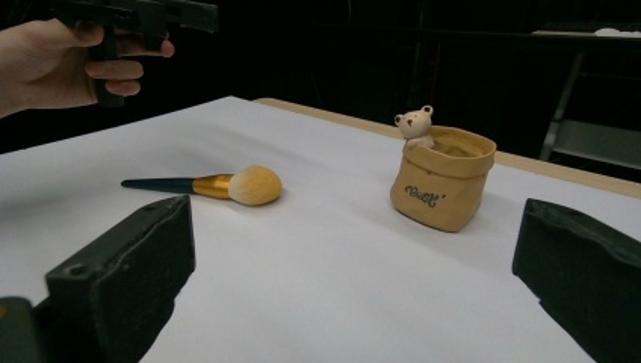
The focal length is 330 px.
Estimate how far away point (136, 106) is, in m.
0.91
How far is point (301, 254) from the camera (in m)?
0.28
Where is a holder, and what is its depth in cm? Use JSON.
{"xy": [442, 179], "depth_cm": 27.9}
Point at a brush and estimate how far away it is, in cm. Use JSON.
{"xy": [213, 185], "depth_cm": 35.1}
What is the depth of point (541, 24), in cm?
131.7
